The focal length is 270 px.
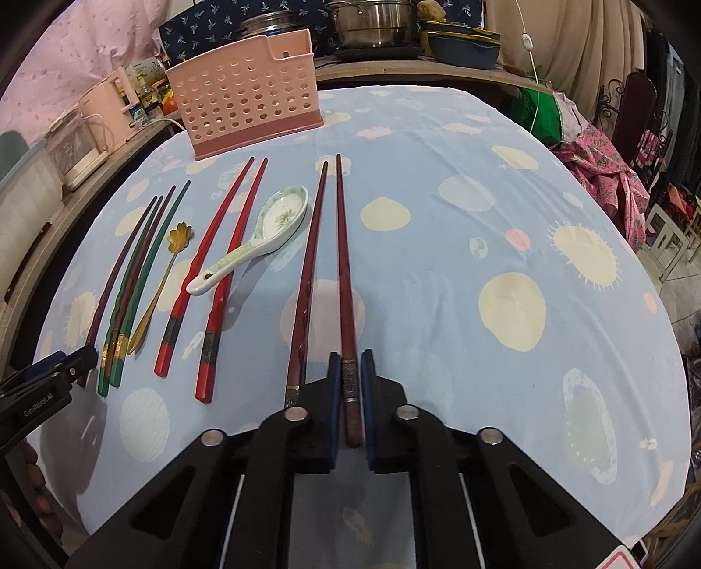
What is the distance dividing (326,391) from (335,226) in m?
0.12

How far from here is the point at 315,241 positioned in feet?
0.57

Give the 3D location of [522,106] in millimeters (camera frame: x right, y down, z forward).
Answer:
(563, -624, 602)

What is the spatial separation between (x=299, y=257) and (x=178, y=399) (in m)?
0.11

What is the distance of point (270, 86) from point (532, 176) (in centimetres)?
31.0

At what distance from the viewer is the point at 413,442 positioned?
6.7 cm

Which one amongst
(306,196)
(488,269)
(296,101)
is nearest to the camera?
(488,269)

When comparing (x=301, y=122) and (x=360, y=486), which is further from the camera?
(x=301, y=122)

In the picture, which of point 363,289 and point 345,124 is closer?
point 363,289

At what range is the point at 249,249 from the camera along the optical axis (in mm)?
156

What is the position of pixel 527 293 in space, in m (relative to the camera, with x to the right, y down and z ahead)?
(0.102, -0.001, 0.136)

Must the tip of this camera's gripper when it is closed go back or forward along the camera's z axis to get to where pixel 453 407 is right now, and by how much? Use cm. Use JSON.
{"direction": "back", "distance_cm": 2.1}

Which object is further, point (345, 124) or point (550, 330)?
point (345, 124)

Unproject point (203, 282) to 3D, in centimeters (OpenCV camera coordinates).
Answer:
(-7.5, -0.6, 12.2)

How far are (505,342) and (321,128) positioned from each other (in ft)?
1.01

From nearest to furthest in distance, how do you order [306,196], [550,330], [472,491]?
1. [472,491]
2. [550,330]
3. [306,196]

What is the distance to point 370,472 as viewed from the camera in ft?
0.32

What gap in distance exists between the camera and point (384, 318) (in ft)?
0.45

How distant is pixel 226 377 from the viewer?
0.417ft

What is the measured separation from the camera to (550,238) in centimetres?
15.7

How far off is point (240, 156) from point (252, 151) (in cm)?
1.5

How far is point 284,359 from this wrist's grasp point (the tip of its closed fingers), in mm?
35

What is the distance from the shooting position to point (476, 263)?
0.495 feet

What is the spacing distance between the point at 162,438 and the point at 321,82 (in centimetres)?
73.9

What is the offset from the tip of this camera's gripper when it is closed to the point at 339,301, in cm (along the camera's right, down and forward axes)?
(-0.8, -3.2, 1.7)

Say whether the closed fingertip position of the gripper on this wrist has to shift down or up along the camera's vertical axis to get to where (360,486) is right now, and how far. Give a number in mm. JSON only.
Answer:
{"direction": "down", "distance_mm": 44}

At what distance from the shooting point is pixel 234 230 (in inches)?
7.48
